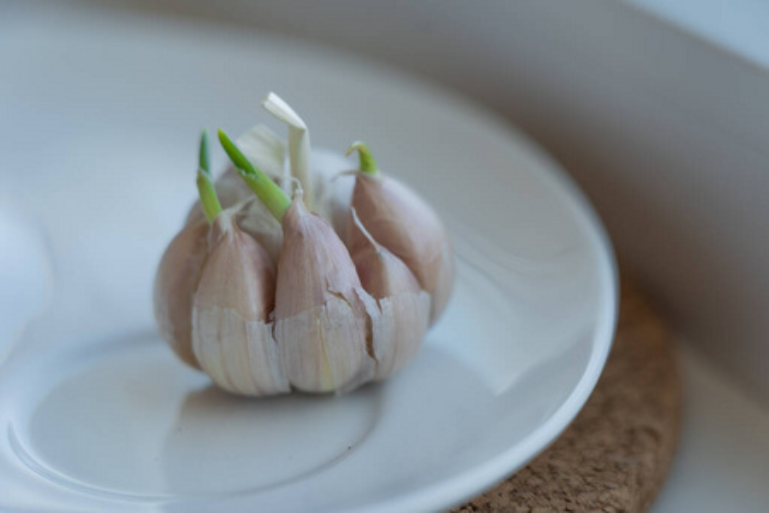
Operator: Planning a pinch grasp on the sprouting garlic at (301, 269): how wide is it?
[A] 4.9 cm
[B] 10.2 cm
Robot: A
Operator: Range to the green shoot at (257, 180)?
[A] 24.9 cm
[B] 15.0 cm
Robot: A
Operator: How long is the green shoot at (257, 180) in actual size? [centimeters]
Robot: 1.7 cm
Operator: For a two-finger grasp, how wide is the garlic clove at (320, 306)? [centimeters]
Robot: 1.4 cm
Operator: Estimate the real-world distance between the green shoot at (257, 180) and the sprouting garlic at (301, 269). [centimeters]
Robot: 1.6 cm
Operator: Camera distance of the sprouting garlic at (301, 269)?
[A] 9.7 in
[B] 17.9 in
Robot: A
